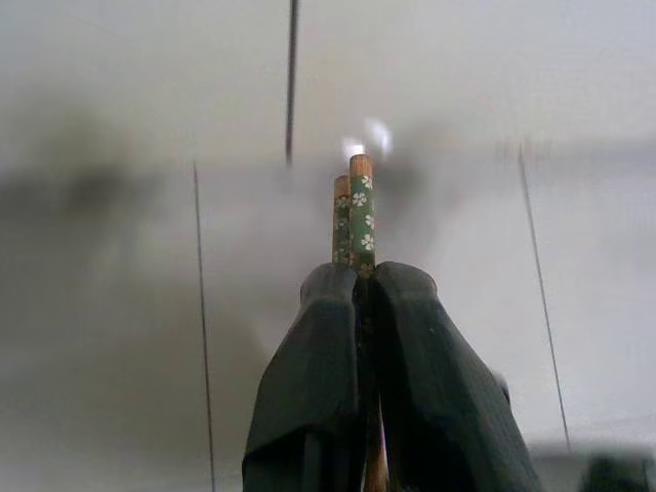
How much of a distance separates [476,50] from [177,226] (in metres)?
0.520

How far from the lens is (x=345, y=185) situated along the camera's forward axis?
133 millimetres

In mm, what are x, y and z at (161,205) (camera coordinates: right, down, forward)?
(-289, -71, 700)

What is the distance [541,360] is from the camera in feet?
2.349

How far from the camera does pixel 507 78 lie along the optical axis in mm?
456

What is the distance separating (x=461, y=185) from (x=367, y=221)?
26.47 inches

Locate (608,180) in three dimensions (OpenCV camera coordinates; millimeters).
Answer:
(527, -126, 780)

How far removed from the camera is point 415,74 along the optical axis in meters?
0.424

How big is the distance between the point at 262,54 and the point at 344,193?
282mm

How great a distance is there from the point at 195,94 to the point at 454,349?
1.379 ft

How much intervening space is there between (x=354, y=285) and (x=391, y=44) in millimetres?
335

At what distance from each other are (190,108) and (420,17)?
25.4 centimetres

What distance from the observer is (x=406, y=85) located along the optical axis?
44.7 cm

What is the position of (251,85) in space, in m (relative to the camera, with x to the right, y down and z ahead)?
(-0.080, -0.162, 0.412)

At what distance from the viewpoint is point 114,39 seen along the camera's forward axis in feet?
1.035

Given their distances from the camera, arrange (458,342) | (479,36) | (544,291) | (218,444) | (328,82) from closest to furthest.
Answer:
1. (458,342)
2. (479,36)
3. (328,82)
4. (218,444)
5. (544,291)

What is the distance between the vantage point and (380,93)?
1.510ft

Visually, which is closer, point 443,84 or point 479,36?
point 479,36

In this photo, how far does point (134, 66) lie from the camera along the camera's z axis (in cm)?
35.4

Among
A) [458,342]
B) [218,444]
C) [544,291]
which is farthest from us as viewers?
[544,291]

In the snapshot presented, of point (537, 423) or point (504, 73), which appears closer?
point (504, 73)

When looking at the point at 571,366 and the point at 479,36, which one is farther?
the point at 571,366

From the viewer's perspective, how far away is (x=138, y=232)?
700 mm
